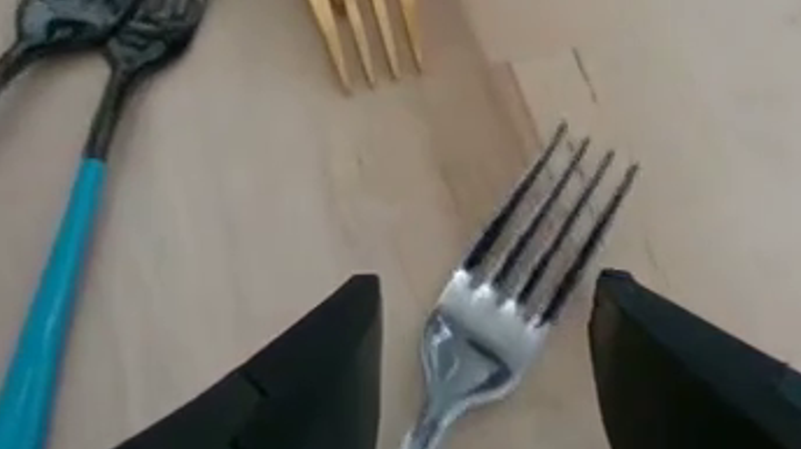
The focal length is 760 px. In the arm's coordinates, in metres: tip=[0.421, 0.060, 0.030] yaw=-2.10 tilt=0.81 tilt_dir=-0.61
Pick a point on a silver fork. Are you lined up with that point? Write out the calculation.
Silver fork: at (513, 266)
Going straight down, the gripper lands at: (465, 354)
Error right in the picture ≈ 0.010 m
Error up in the picture ≈ 0.019 m
Picture right, in the arm's axes = (cos(yaw), sin(yaw)) = (cos(-2.10), sin(-2.10)) = (-0.505, -0.863)
Picture up, in the arm's axes = (-sin(yaw), cos(yaw)) = (0.863, -0.505)
Move = error right × picture right + error up × picture up = 0.010 × (-0.505, -0.863) + 0.019 × (0.863, -0.505) = (0.011, -0.018) m
Target = tip + move = (0.421, 0.060) + (0.011, -0.018) = (0.432, 0.042) m
Length of the move = √(0.011² + (-0.018)²) = 0.021 m
Lined up (within 0.02 m)? 0.021 ≥ 0.02, so no
